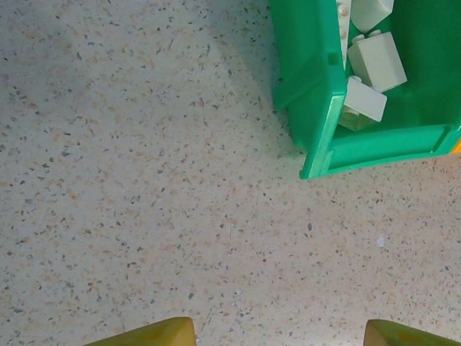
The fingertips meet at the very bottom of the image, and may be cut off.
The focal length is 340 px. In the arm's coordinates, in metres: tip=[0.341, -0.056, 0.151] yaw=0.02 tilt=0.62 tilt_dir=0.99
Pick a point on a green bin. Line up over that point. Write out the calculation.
Green bin: pixel (447, 39)
Going straight down, the gripper lands at: (200, 269)
Offset right in the picture: about 0.152 m
Offset up in the picture: about 0.152 m
Picture right, in the arm's axes = (cos(yaw), sin(yaw)) = (cos(0.02), sin(0.02)) = (1.000, 0.020)
Picture up, in the arm's axes = (-sin(yaw), cos(yaw)) = (-0.020, 1.000)
Move = offset right * picture right + offset up * picture up = 0.152 * (1.000, 0.020) + 0.152 * (-0.020, 1.000) = (0.149, 0.155) m
Goal = tip + move = (0.341, -0.056) + (0.149, 0.155) = (0.490, 0.099) m
Length of the move = sqrt(0.149^2 + 0.155^2) = 0.215 m
Lined up before the move (within 0.02 m)? 0.215 >= 0.02, so no
